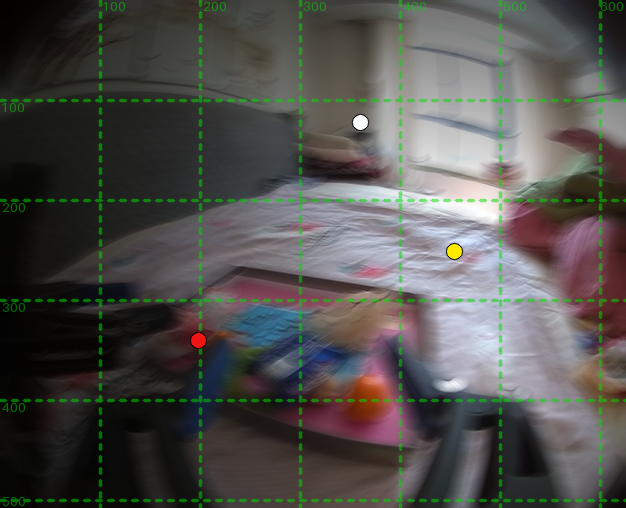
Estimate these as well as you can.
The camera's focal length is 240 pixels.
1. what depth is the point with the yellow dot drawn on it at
Roughly 51.4 cm.
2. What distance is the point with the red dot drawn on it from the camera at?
Roughly 22.2 cm.
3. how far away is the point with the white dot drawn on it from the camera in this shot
Roughly 227.9 cm.
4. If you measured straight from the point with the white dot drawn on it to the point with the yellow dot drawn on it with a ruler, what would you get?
Roughly 242.1 cm.
